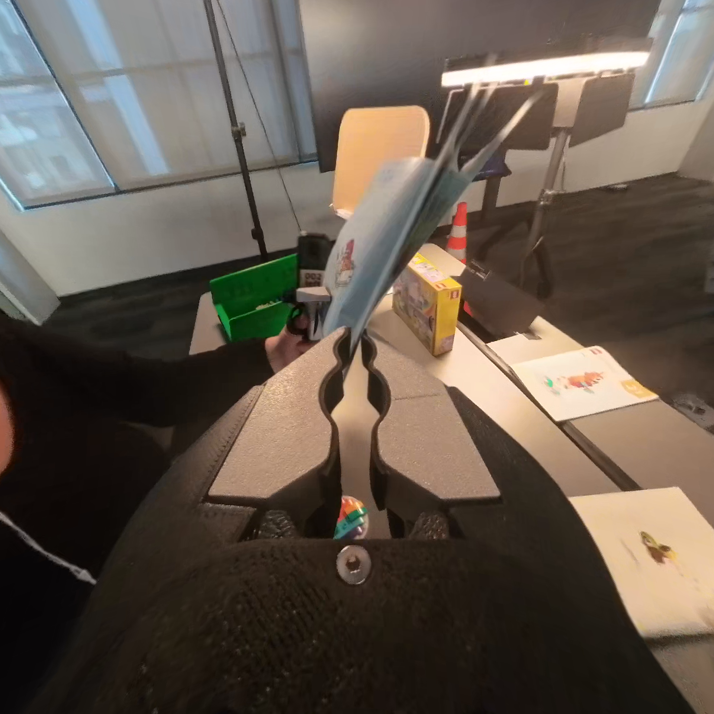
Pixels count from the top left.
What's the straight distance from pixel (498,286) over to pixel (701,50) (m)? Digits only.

4.857

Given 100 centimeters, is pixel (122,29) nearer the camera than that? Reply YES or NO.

NO.

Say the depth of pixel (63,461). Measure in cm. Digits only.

31.4

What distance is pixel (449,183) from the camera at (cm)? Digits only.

11.0

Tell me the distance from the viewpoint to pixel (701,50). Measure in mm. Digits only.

3000

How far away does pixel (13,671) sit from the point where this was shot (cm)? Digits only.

24.7

